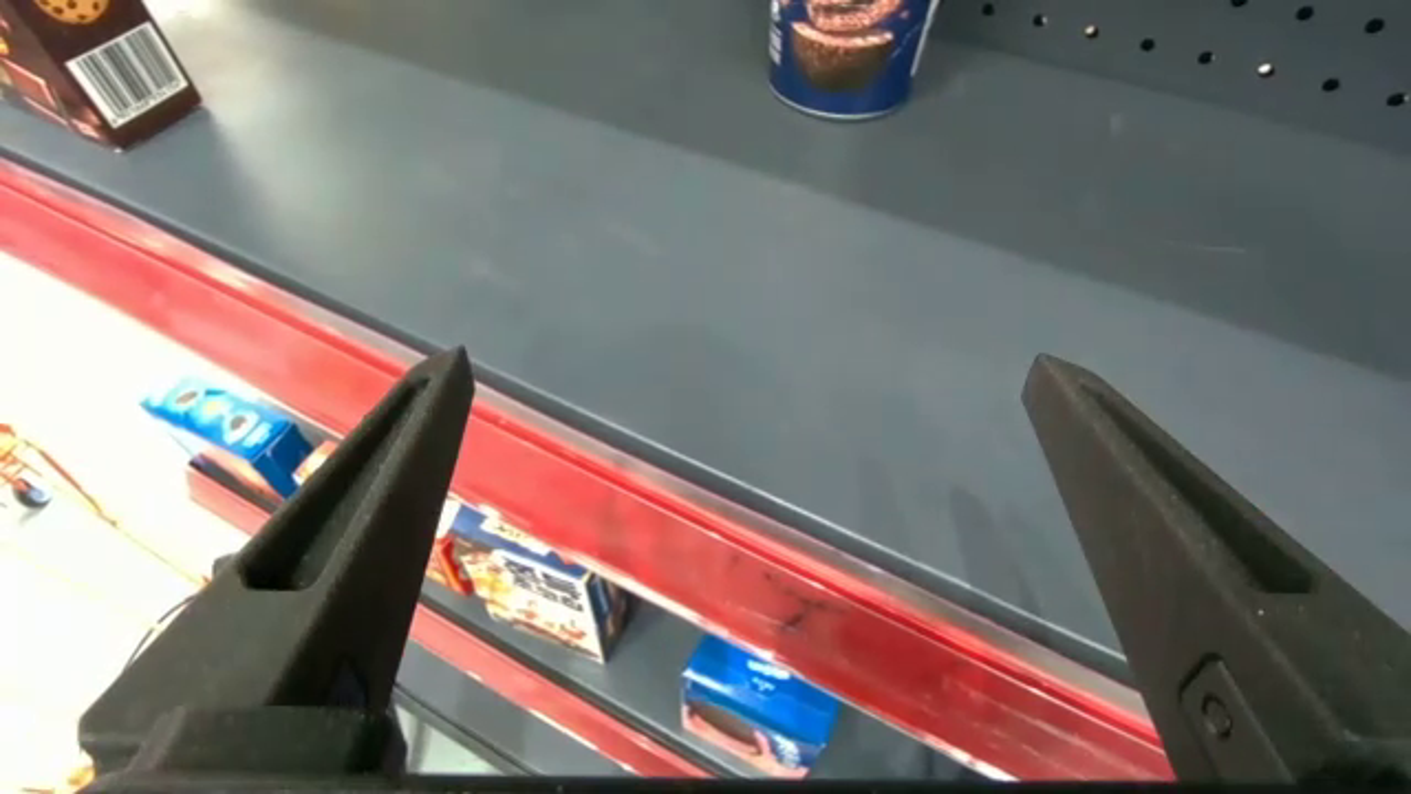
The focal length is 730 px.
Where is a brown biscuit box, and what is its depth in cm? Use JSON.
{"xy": [91, 69], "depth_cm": 28.2}
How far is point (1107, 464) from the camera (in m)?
0.10
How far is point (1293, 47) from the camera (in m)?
0.32
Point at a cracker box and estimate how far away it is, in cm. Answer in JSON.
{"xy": [757, 709], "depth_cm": 44.6}
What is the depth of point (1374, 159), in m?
0.33
